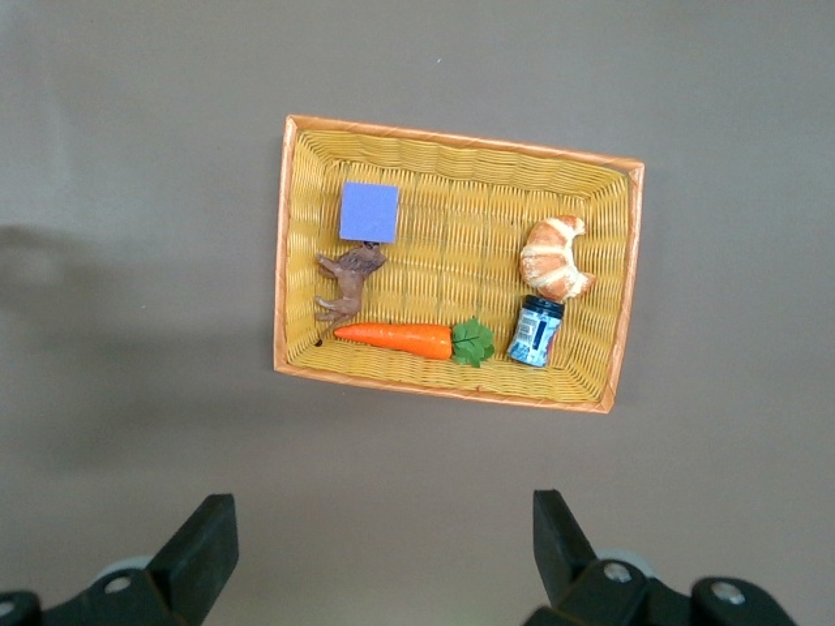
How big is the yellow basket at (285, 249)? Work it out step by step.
Physical size: about 39.3 cm
Opposite edges: (277, 243), (633, 289)
Size in the image = sqrt((633 - 277)^2 + (289 - 243)^2) = 359 px
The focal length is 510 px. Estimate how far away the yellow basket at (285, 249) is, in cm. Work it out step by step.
Distance = focal length * physical size / size in the image = 510 * 39.3 / 359 = 55.8 cm
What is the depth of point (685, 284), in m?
0.609
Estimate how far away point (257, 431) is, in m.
0.628
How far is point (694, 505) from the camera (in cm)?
64.2
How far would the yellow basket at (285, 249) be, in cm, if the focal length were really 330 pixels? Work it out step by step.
Distance = focal length * physical size / size in the image = 330 * 39.3 / 359 = 36.1 cm
